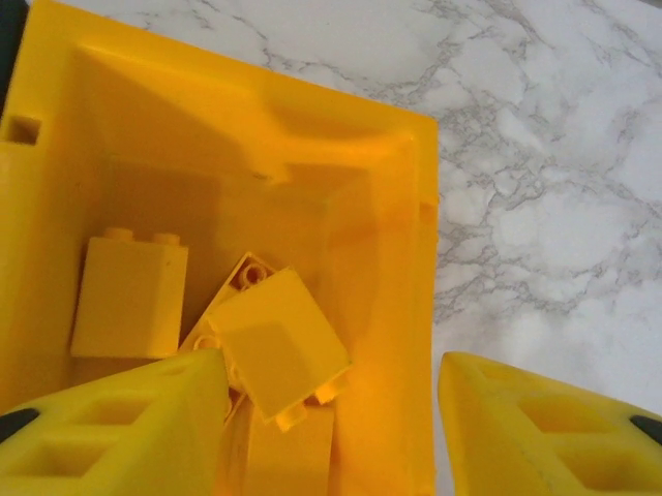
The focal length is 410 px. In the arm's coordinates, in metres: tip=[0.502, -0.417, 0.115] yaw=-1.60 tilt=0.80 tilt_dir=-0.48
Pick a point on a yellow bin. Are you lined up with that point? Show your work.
Yellow bin: at (398, 300)
Spot straight below the gripper: (283, 358)
Gap right in the image ≈ 0.034 m
Gap up in the image ≈ 0.019 m
Image right, in the arm's axes = (cos(yaw), sin(yaw)) = (cos(-1.60), sin(-1.60)) = (-0.029, -1.000)
Image up, in the arm's axes = (-sin(yaw), cos(yaw)) = (1.000, -0.029)
Move = gap right * image right + gap up * image up = 0.034 * (-0.029, -1.000) + 0.019 * (1.000, -0.029) = (0.018, -0.035) m
Goal = tip + move = (0.502, -0.417) + (0.018, -0.035) = (0.520, -0.452) m
Distance to move = sqrt(0.018^2 + (-0.035)^2) = 0.039 m
Lined up (within 0.02 m)? 0.039 >= 0.02, so no
